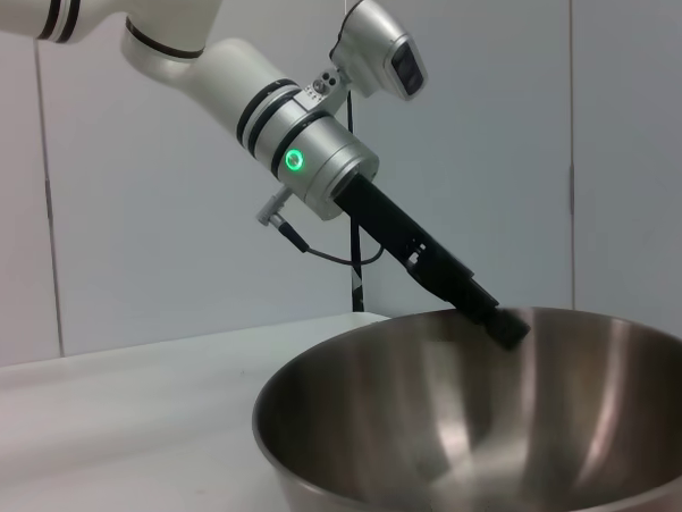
Question: depth from camera for the bowl at x=479, y=431
Answer: 45.1 centimetres.

Question: depth from camera for the surface at x=253, y=34
Answer: 94.3 centimetres.

Question: depth from camera for the surface at x=202, y=478
Answer: 51.2 centimetres.

